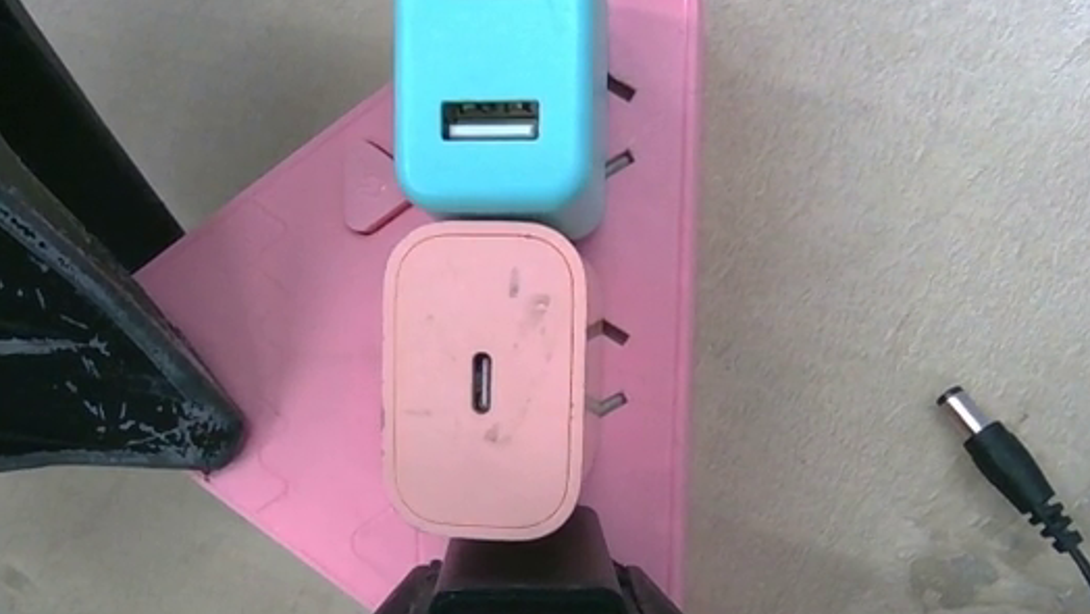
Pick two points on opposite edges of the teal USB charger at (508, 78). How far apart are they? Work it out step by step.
True span ≈ 2.6 cm
Edges: (396, 78), (604, 78)
Span in pixels = 604 - 396 = 208 px
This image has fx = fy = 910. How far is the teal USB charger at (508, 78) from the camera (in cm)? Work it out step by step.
Distance from the camera = focal length · true span / span in pixels = 910 · 2.6 / 208 = 11.4 cm
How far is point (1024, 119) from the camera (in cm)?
16.5
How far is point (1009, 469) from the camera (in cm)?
16.3
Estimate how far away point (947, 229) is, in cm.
17.1
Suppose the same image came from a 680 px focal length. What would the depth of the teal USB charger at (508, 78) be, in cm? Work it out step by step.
Distance from the camera = focal length · true span / span in pixels = 680 · 2.6 / 208 = 8.5 cm
